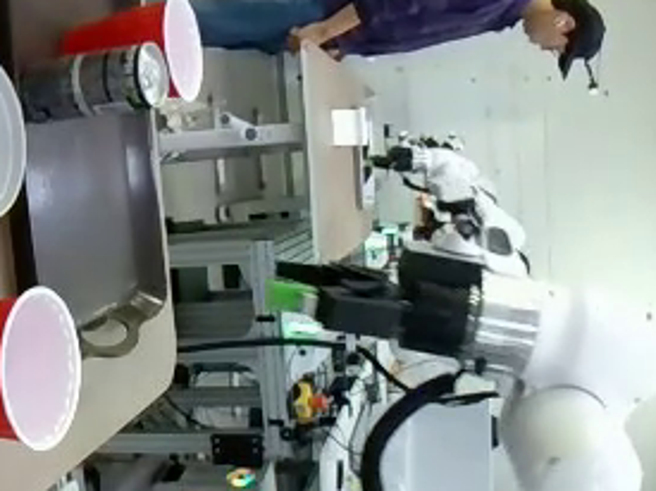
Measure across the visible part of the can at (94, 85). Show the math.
Real size ≈ 4.9 cm
Endpoints: (89, 52), (99, 114)
Size in the image = sqrt((99 - 89)^2 + (114 - 52)^2) = 63 px
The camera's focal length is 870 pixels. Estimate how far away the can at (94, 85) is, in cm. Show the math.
Distance from the camera = focal length * real size / size in the image = 870 * 4.9 / 63 = 67.7 cm
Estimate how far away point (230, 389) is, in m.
2.453
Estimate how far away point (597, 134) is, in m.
4.082
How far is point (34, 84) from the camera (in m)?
0.651
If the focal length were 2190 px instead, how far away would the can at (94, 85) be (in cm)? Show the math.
Distance from the camera = focal length * real size / size in the image = 2190 * 4.9 / 63 = 170.3 cm
